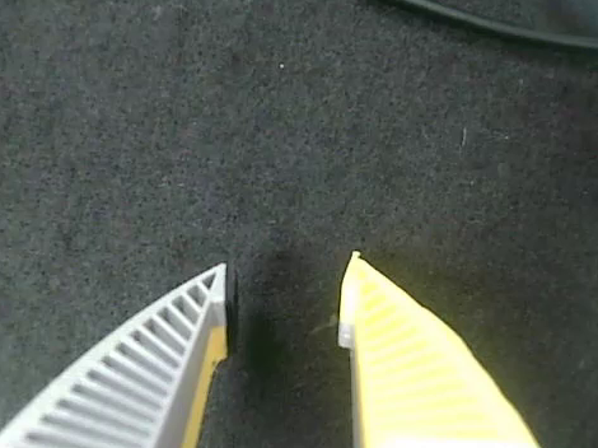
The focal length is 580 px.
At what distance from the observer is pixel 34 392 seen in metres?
0.134

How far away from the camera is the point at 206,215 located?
137 millimetres

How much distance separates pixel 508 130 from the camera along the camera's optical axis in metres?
0.140

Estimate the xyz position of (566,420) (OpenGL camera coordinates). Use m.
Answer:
(0.060, -0.044, -0.138)

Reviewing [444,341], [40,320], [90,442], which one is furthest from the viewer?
[40,320]

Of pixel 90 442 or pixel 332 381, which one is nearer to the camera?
pixel 90 442

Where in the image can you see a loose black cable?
(479, 23)

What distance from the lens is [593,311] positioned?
0.139 metres

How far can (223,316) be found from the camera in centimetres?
11.1

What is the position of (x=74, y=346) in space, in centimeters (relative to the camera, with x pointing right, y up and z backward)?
(-5.3, -2.9, -13.5)

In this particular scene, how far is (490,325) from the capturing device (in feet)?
0.454

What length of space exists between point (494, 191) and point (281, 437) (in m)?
0.075

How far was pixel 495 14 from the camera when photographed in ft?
0.464

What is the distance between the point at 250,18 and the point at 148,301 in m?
0.072

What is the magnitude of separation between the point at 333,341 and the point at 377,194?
3.6 cm

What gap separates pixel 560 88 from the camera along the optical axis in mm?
141
